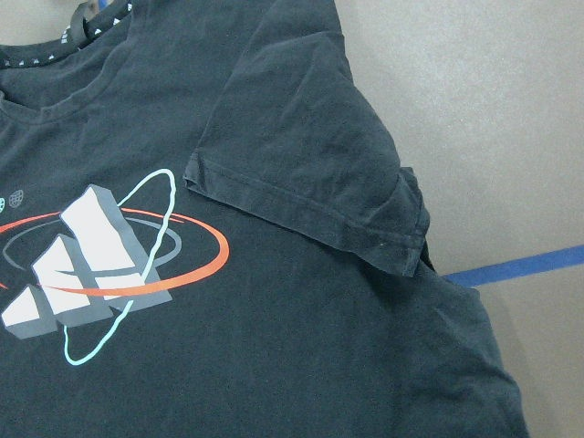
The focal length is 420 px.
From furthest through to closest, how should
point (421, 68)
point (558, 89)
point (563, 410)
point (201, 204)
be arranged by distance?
point (201, 204)
point (421, 68)
point (558, 89)
point (563, 410)

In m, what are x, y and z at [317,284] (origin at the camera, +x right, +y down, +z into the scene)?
(0.015, 0.043, 0.271)

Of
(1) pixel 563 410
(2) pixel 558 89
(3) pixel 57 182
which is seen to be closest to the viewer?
(1) pixel 563 410

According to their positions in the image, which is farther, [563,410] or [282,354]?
[282,354]

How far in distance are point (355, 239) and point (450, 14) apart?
6.86 inches

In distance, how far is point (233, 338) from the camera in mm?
281

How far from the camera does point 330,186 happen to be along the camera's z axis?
265 mm

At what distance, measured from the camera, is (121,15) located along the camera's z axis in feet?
1.280

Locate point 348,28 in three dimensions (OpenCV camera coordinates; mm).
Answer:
(41, -141, 315)

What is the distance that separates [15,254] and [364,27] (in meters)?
0.342

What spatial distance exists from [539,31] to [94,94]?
0.348 meters

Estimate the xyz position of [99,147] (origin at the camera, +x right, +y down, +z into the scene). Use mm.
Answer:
(-164, -60, 358)

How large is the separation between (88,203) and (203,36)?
0.168 m

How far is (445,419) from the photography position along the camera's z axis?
23.0 centimetres

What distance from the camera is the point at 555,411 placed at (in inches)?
8.70

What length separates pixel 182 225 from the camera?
0.315 m

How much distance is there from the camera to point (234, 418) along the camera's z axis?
0.266 meters

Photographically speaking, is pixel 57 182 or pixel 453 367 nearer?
pixel 453 367

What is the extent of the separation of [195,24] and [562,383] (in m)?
0.362

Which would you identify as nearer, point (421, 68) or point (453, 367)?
point (453, 367)

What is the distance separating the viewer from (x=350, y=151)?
0.834 feet

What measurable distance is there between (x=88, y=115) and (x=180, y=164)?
11.1 centimetres

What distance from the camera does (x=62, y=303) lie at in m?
0.335
